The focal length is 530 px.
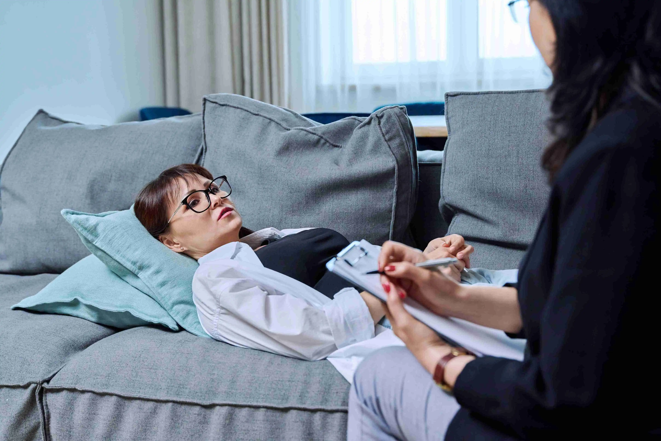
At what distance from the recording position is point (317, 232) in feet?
4.50

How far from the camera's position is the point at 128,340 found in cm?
114

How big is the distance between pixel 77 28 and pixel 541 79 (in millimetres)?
2516

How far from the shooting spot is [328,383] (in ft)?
3.16

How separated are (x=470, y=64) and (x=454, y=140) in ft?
6.22

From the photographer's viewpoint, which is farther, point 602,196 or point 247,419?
point 247,419

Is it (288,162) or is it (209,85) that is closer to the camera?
(288,162)

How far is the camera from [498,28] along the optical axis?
308cm

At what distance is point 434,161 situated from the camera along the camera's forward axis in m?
1.62

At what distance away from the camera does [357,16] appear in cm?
328

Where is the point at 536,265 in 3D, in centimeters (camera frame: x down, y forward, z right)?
(5, 58, 23)

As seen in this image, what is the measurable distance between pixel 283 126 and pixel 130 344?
77cm

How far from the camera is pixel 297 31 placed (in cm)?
342

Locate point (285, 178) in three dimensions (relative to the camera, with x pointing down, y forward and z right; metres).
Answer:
(-0.12, 1.49, -0.13)

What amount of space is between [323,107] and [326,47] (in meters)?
0.38

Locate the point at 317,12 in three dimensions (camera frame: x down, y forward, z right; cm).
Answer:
(-131, 332, -8)

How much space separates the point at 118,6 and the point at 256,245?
2243 millimetres

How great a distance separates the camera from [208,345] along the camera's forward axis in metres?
1.10

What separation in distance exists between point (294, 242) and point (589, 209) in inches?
34.6

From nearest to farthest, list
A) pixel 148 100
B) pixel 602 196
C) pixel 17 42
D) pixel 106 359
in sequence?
1. pixel 602 196
2. pixel 106 359
3. pixel 17 42
4. pixel 148 100

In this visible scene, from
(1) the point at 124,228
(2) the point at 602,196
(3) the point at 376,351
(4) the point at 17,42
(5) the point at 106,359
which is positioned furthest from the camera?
(4) the point at 17,42

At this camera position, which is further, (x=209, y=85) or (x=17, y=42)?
(x=209, y=85)

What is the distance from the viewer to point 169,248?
4.48 ft
